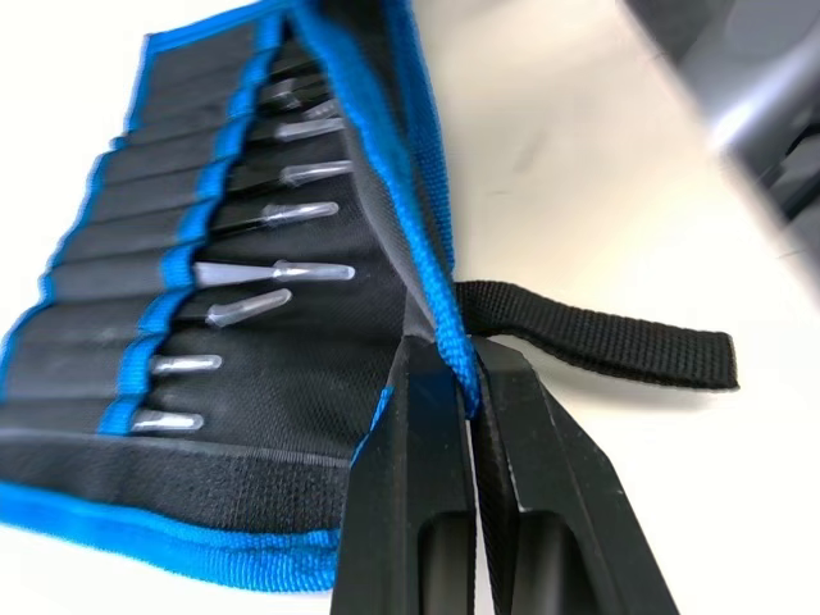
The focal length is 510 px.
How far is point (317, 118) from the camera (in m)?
0.17
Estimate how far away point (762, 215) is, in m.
0.12
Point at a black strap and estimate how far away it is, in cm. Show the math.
Location: (619, 346)
Edge pixels: (589, 369), (602, 314)
Size in the image = √((602 - 589)² + (369 - 314)²) = 57 px
Actual size ≈ 1.2 cm
Depth = focal length × actual size / size in the image = 510 × 1.2 / 57 = 10.7 cm
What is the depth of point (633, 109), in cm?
14.2
